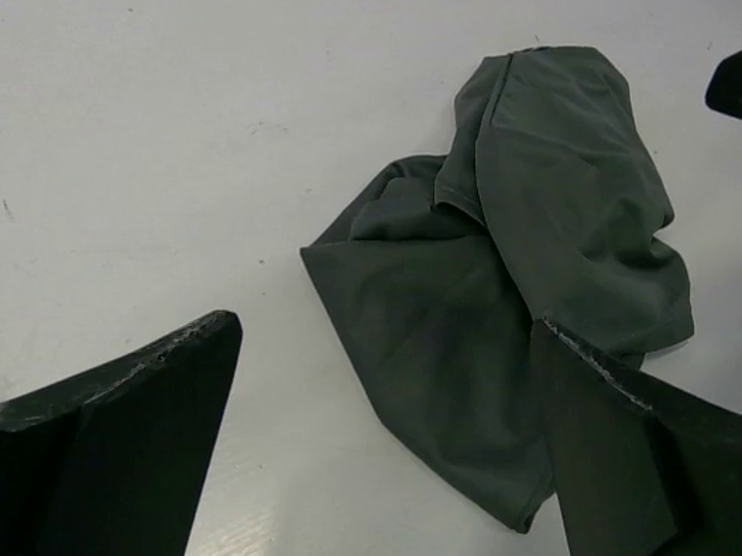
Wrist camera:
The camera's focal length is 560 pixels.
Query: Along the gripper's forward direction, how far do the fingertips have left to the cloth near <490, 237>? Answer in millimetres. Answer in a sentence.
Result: The fingertips would draw level with the cloth near <490, 237> after a forward move of 145 mm.
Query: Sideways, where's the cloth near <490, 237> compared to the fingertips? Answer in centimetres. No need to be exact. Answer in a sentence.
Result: Laterally, the cloth near <490, 237> lies away from the gripper tips by 6 cm right.
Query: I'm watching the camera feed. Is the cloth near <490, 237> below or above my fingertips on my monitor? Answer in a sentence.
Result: In the shot, the cloth near <490, 237> is above the fingertips.
